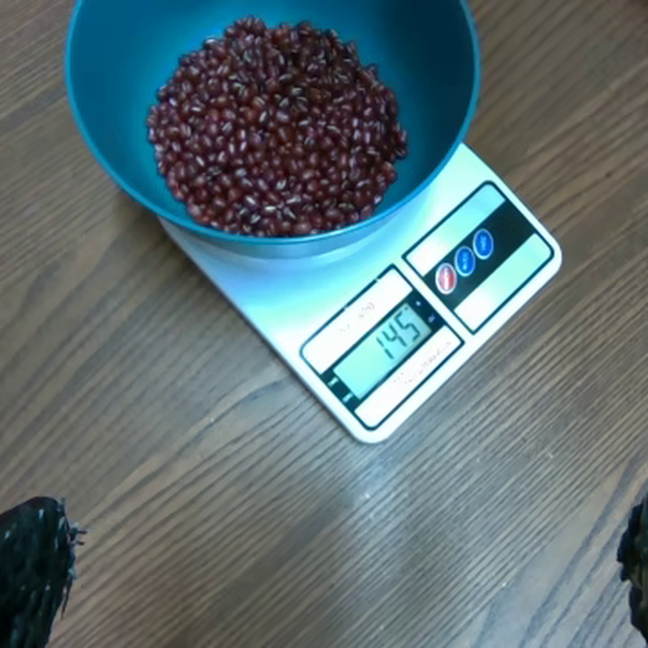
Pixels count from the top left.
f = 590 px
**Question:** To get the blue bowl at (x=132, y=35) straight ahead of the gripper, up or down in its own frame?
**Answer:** Up

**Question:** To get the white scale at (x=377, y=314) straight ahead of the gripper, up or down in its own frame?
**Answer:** Down

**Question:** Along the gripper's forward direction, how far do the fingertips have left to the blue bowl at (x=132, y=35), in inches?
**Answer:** 8.9 inches

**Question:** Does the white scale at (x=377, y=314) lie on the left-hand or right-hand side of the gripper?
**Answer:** Right

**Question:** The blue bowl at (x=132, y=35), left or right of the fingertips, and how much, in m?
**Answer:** Left 0.103 meters

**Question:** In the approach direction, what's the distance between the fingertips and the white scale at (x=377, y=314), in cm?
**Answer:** 19.9 centimeters

